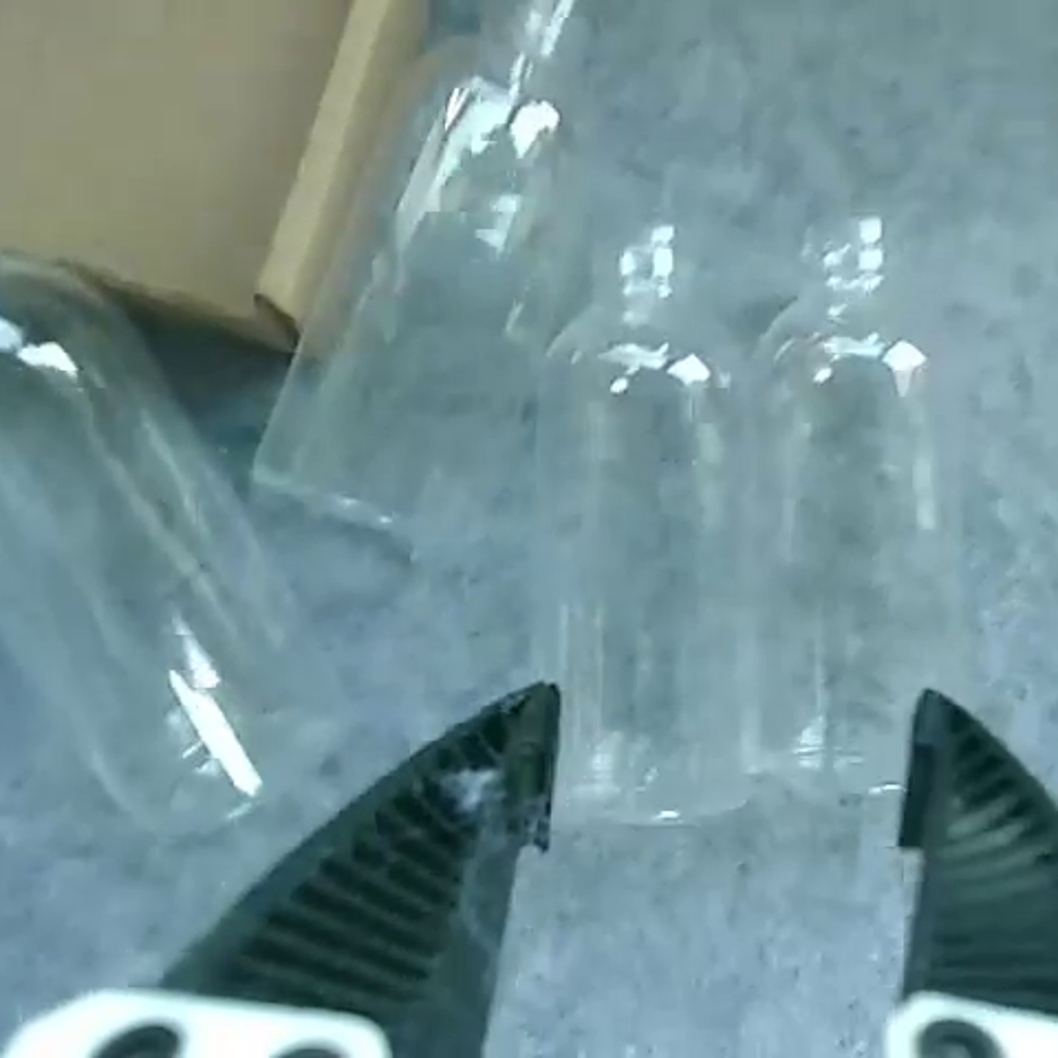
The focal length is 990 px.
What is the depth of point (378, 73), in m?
0.192
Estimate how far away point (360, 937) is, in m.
0.086
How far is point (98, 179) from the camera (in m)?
0.199
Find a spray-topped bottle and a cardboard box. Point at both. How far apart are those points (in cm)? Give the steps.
Spray-topped bottle: at (849, 519), depth ≈ 21.7 cm
Cardboard box: at (173, 148), depth ≈ 20.1 cm
Offset across the image ≈ 15.8 cm
Depth offset = 21.7 − 20.1 = 1.6 cm
Total distance = √(offset across the image² + depth offset²) = √(15.8² + 1.6²) = 15.9 cm
